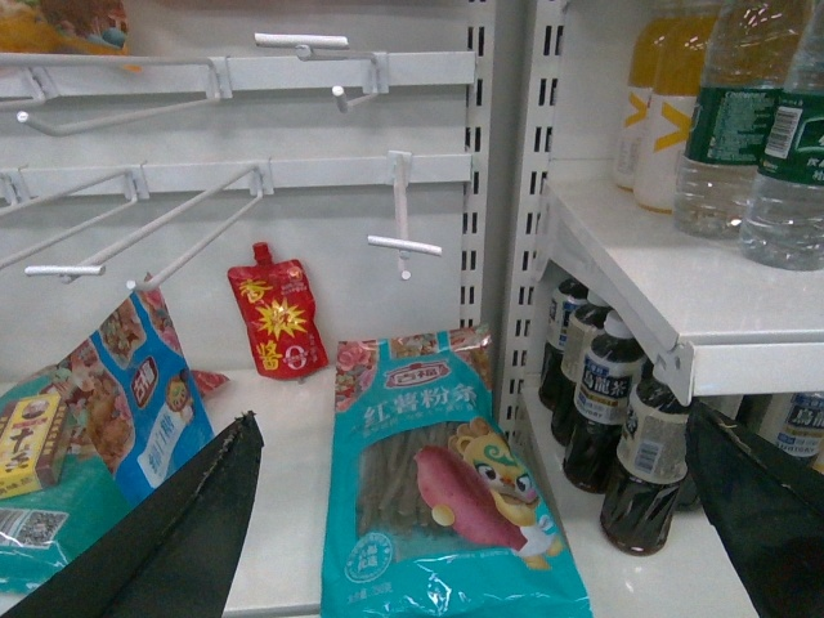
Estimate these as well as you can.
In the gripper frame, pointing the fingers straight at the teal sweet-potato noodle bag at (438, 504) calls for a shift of 1 cm right and 28 cm down.
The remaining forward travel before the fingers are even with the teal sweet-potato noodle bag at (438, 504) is 22 cm.
